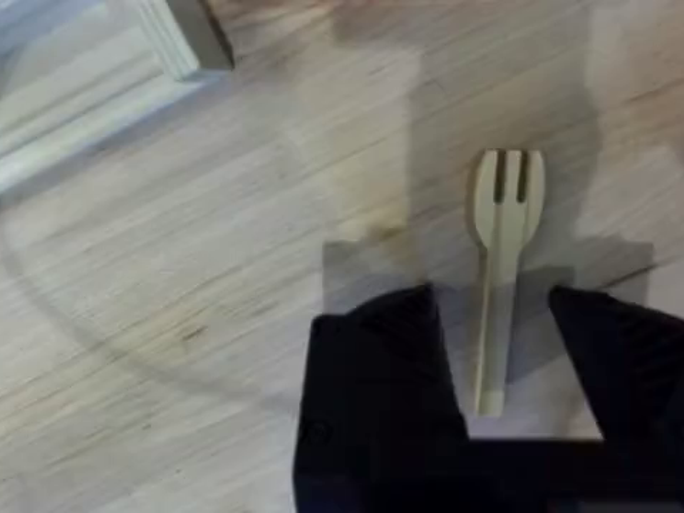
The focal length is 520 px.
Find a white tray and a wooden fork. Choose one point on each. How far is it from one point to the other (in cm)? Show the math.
White tray: at (52, 86), depth: about 16.9 cm
Wooden fork: at (502, 257), depth: about 20.3 cm
Gap in the image plane: about 16.5 cm
Depth gap = 20.3 - 16.9 = 3.4 cm
Total distance = sqrt(gap in the image plane^2 + depth gap^2) = sqrt(16.5^2 + 3.4^2) = 16.8 cm
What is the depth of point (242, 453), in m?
0.229
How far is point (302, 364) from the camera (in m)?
0.216
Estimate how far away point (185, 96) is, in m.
0.180
